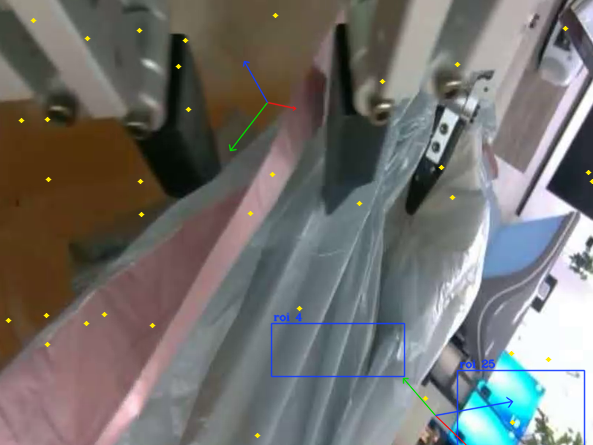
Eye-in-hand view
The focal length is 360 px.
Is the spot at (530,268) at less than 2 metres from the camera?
No
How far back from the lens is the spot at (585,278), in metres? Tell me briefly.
3.87 metres or so.
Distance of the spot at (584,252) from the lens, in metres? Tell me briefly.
3.91 metres.
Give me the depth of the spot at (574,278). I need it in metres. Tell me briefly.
3.91 metres, roughly.
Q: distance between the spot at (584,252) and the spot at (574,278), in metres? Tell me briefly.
About 0.25 metres.
